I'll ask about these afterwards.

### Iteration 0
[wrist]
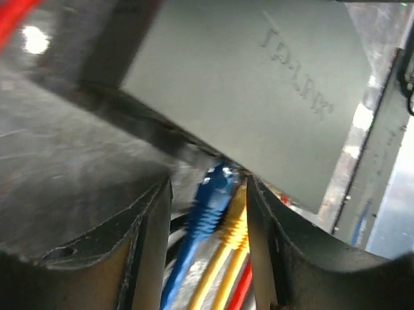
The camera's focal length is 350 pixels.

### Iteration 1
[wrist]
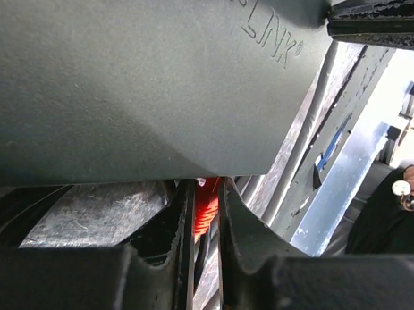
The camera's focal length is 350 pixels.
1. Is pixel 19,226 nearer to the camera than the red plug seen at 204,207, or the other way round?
I'd say pixel 19,226.
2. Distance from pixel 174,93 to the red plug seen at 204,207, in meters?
Somewhere around 0.069 m.
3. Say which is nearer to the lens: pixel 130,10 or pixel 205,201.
Pixel 130,10.
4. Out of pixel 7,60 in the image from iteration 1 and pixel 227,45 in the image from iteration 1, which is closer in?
Pixel 7,60 in the image from iteration 1 is nearer the lens.
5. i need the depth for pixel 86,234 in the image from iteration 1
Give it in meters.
0.124 m or so.
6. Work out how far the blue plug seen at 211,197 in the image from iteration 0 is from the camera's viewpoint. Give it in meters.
The blue plug seen at 211,197 in the image from iteration 0 sits about 0.146 m away.
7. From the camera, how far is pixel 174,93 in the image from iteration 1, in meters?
Roughly 0.080 m.
